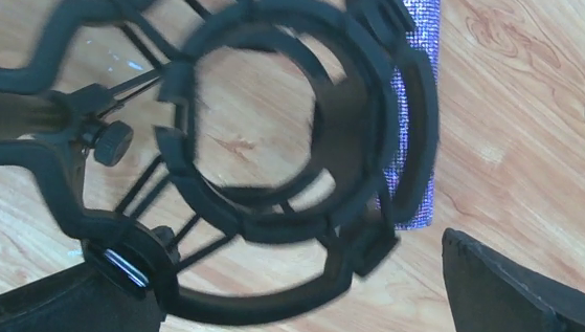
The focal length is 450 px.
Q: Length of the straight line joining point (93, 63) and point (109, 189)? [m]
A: 0.072 metres.
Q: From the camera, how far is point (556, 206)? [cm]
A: 32.5 centimetres.
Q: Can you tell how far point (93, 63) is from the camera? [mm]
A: 264 millimetres.
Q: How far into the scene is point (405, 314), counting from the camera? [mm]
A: 312 millimetres.
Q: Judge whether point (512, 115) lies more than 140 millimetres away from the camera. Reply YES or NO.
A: YES.
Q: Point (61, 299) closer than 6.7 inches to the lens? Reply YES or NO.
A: YES.
